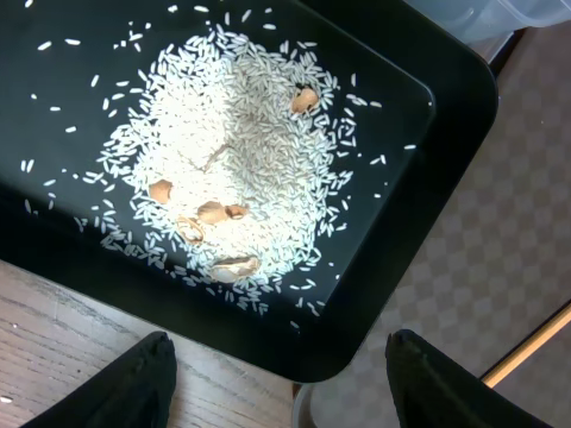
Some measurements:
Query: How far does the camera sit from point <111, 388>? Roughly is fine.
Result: 64 millimetres
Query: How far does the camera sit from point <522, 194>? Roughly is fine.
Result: 245 millimetres
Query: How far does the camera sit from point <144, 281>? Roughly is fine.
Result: 213 millimetres
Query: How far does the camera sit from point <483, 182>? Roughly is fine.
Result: 239 millimetres
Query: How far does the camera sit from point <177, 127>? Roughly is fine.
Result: 203 millimetres
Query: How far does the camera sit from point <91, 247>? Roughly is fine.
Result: 208 millimetres
